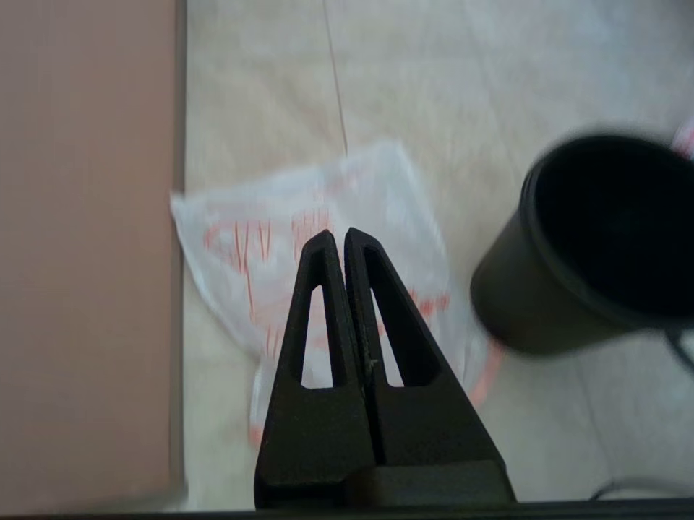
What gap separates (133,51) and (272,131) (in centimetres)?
29.5

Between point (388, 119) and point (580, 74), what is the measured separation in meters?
0.429

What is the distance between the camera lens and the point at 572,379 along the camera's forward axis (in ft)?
2.428

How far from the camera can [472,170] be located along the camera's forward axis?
889 millimetres

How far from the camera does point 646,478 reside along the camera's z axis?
0.699m

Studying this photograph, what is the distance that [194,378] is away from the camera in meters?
0.675

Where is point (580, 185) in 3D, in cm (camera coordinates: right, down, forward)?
(31.6, -10.2, 67.2)

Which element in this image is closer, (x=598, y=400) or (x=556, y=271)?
(x=556, y=271)

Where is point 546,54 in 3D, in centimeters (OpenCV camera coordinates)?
(41.5, -43.1, 102.4)

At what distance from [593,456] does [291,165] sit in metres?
0.656

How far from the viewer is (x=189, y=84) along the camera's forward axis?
0.903 m

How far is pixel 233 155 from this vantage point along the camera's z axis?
84.2cm

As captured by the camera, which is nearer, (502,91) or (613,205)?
(613,205)

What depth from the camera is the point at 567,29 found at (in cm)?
106.1

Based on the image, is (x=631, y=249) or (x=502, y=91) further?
(x=502, y=91)

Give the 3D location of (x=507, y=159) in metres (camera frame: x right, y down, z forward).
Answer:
(0.293, -0.187, 0.900)

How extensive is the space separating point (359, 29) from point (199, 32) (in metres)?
0.335

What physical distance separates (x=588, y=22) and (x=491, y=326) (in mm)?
781

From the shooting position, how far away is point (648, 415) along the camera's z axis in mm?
734

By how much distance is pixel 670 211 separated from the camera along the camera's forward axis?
636mm

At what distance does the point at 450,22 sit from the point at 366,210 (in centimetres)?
51.5
